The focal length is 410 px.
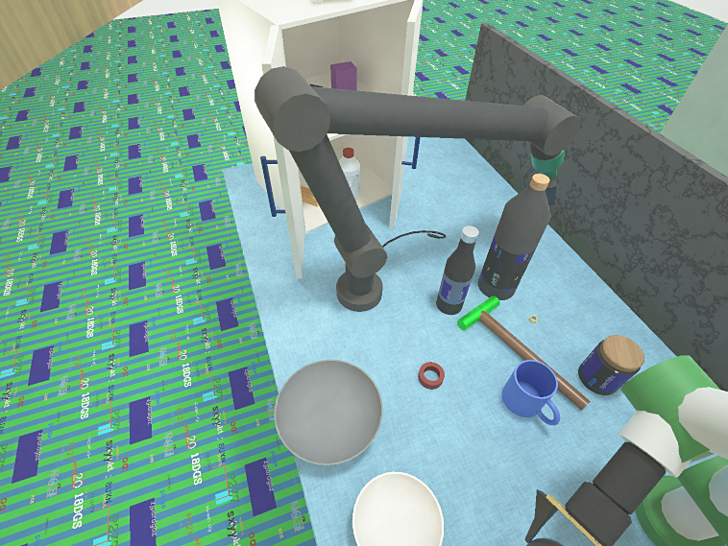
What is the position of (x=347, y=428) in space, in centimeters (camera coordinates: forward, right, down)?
(76.0, -3.1, 28.6)

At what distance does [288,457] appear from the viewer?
1332mm

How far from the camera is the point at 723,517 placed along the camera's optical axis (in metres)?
0.545

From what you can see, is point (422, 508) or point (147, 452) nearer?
point (422, 508)

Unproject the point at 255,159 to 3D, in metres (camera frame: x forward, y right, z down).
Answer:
(1.150, -0.302, -0.317)

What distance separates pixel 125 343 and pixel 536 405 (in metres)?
1.500

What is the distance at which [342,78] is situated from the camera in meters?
1.043

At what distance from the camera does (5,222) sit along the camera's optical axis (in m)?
2.021

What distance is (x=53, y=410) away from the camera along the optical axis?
4.641ft

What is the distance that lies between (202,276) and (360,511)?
4.618 ft

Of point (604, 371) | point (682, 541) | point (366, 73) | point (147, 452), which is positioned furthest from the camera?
point (147, 452)

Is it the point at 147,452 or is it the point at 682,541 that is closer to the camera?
the point at 682,541

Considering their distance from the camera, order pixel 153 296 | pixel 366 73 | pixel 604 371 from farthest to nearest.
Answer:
pixel 153 296, pixel 366 73, pixel 604 371

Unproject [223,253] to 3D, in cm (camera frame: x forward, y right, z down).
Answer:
(190.9, -65.4, -8.9)

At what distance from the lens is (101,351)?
5.136 feet

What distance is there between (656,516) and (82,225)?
2373 mm

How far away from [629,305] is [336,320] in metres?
0.711

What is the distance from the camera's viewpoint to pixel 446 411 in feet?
2.590

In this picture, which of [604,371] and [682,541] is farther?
[604,371]

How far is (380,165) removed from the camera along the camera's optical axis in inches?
47.80

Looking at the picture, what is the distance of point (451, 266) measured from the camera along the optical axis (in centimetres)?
83.2

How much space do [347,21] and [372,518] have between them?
3.628ft

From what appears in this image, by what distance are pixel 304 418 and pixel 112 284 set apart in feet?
4.678
